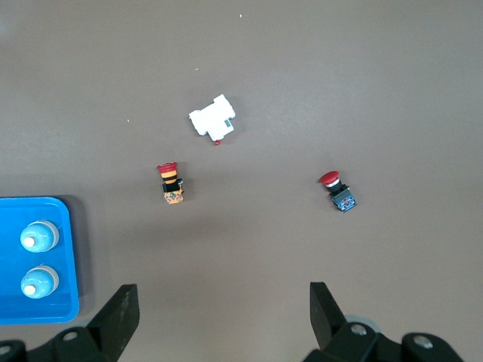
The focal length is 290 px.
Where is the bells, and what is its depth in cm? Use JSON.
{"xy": [40, 237], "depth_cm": 56.3}
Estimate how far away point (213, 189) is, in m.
0.588
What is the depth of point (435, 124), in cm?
57.0
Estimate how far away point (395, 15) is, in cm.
54.3
